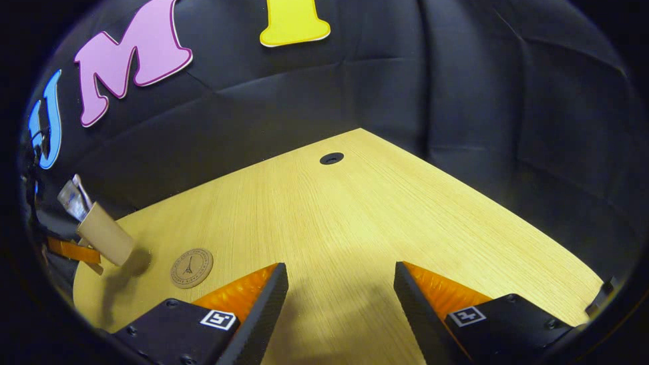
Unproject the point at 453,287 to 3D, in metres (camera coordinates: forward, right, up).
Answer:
(0.096, 0.076, -0.072)

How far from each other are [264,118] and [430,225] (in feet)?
1.452

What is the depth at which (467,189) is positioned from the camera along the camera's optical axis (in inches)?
10.54

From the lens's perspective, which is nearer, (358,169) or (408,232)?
(408,232)

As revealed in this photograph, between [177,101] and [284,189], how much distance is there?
0.342 metres

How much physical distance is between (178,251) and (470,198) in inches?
18.55

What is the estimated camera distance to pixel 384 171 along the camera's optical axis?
1.212 feet

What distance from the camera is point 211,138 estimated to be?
1.525 ft

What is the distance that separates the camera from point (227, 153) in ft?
1.666

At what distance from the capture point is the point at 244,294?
104mm

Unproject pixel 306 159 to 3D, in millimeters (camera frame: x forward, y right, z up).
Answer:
(498, -43, 60)

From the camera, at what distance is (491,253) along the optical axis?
0.543ft

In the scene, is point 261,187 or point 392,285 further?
point 261,187

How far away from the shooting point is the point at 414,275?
0.397 feet

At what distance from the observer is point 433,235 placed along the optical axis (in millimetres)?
219

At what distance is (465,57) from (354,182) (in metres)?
0.474

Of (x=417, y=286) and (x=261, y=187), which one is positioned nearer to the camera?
(x=417, y=286)

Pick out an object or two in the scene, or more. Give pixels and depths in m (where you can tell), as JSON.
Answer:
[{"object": "coaster", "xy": [191, 267], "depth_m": 0.253}, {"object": "yellow wooden desk", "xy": [369, 214], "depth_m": 0.282}, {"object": "cup", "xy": [105, 233]}]
